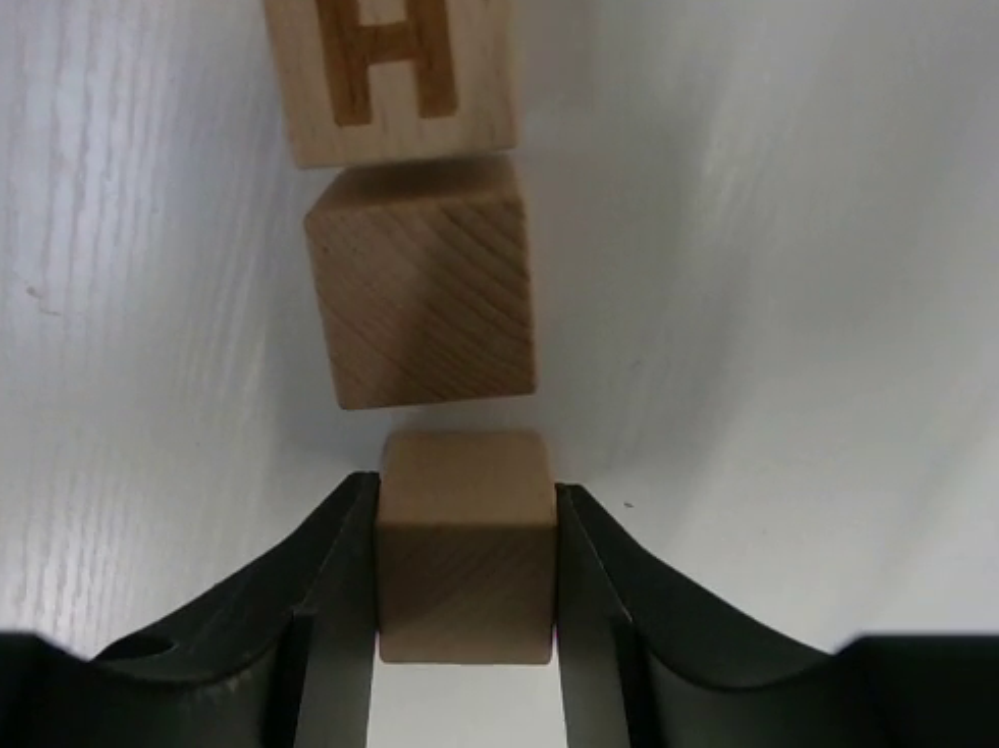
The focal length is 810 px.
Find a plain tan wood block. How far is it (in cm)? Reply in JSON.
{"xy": [416, 245], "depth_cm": 10.6}
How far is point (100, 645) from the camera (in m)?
0.176
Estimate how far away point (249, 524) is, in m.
0.162
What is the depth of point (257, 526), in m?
0.162
